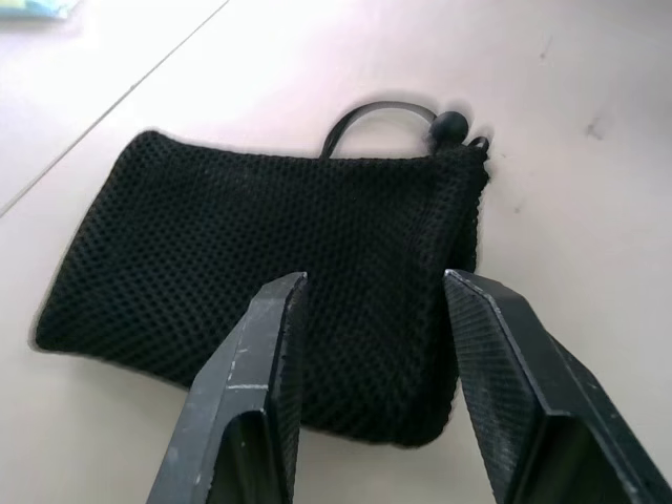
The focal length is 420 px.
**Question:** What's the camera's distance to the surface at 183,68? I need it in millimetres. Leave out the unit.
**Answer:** 219

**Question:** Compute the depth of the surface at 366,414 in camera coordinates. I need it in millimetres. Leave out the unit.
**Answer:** 95

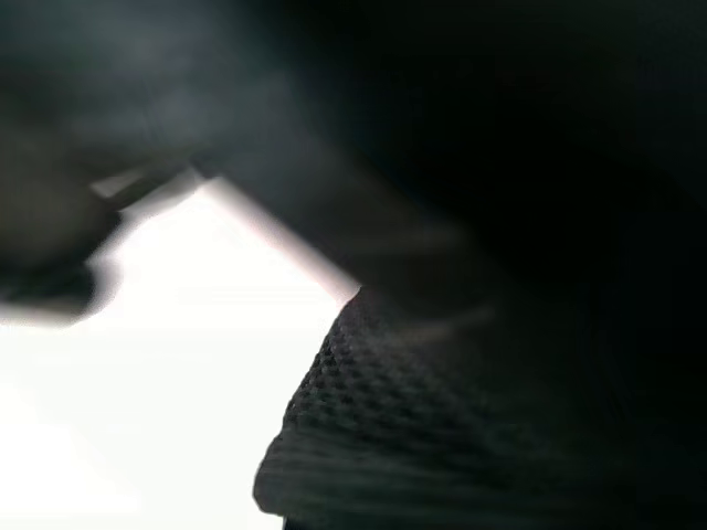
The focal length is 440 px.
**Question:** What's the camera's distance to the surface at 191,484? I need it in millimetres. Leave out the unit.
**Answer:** 136

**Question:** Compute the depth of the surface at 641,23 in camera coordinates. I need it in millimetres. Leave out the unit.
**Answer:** 70

